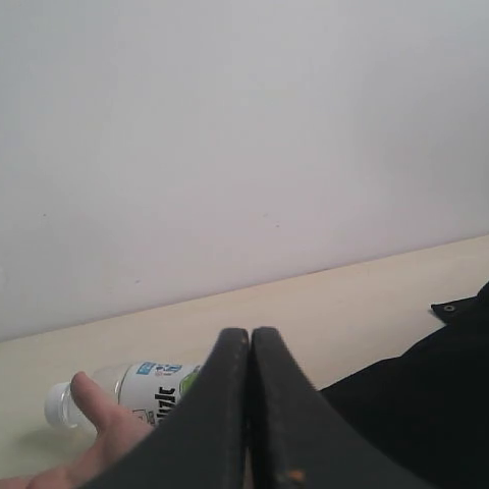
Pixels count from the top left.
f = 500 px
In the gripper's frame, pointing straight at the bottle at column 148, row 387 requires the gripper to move down.
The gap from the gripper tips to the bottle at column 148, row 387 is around 32.8 centimeters.
